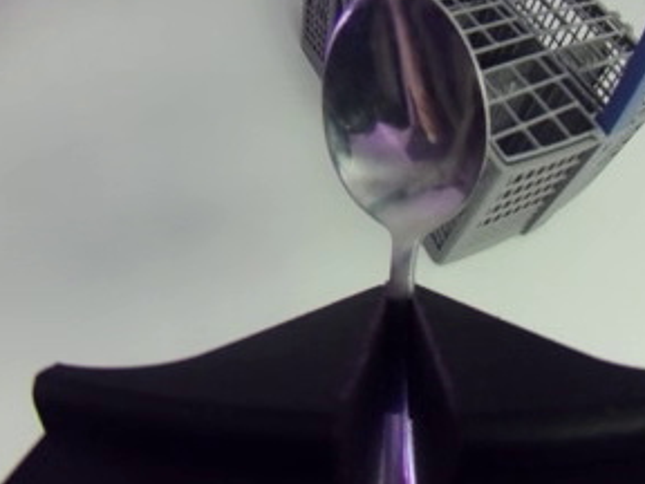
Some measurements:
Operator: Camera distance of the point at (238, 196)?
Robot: ~32.7 cm
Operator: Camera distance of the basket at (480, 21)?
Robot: ~24.7 cm
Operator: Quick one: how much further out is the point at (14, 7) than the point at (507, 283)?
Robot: ~8.9 cm
